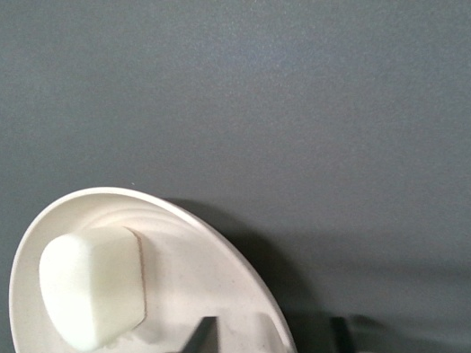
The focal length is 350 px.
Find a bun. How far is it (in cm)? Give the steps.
Position in the image: (91, 286)
Endpoints: (86, 229), (98, 348)
Apparent size = √((98 - 86)² + (348 - 229)²) = 120 px
True size ≈ 5.8 cm
Depth = focal length × true size / apparent size = 350 × 5.8 / 120 = 16.9 cm
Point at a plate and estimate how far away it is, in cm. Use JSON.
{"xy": [242, 297], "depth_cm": 17.1}
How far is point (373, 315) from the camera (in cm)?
15.9
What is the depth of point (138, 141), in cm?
18.5
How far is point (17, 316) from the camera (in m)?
0.210
